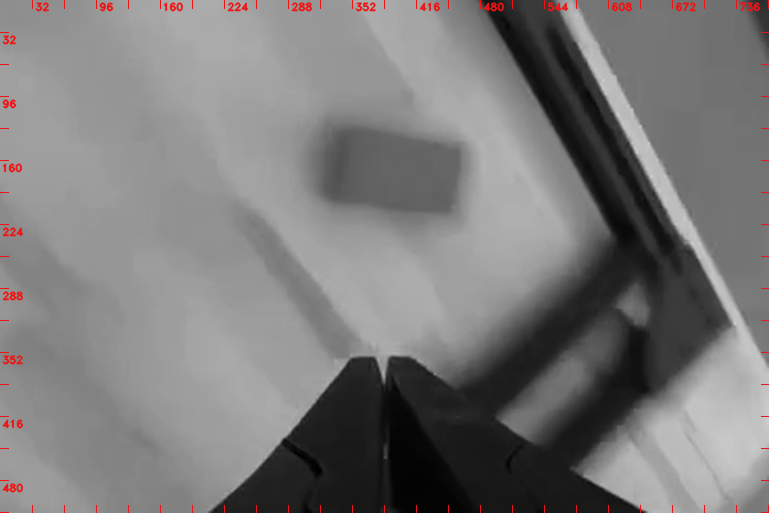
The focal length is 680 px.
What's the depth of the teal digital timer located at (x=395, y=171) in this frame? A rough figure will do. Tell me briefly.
The camera sees the teal digital timer located at (x=395, y=171) at a depth of 12 inches.

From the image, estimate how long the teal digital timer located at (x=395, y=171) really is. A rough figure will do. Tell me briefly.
Lengthwise, the teal digital timer located at (x=395, y=171) comes in at around 3 inches.

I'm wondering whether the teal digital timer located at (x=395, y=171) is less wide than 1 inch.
No.

